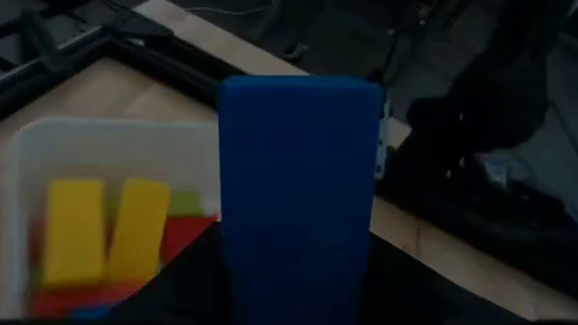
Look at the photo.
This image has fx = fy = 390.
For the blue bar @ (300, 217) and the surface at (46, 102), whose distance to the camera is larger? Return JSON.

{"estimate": "surface at (46, 102)"}

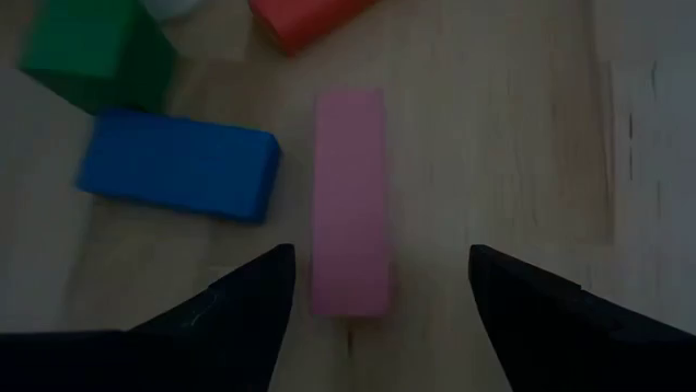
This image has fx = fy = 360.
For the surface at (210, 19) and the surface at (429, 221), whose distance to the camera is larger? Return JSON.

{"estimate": "surface at (210, 19)"}

